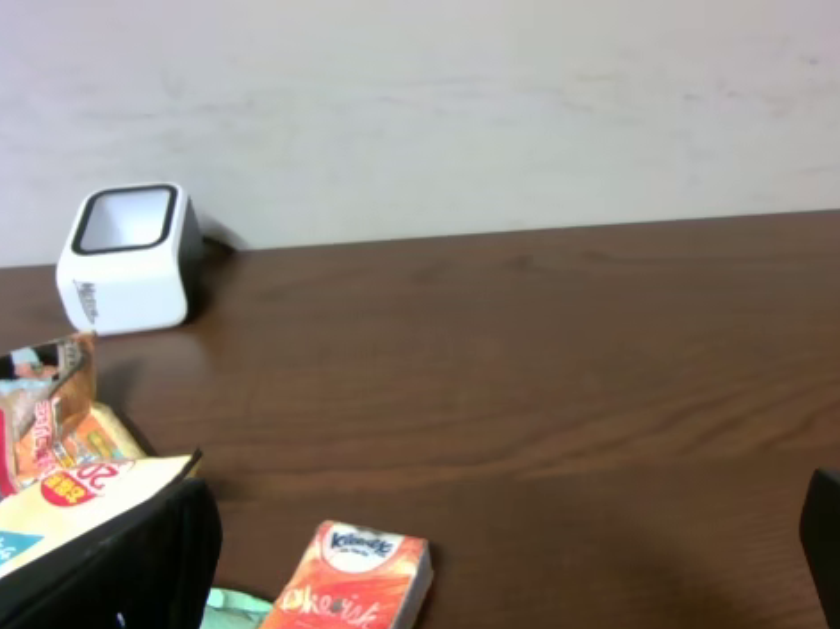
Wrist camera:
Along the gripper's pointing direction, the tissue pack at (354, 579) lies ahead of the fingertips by 9.8 cm.
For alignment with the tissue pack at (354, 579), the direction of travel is left.
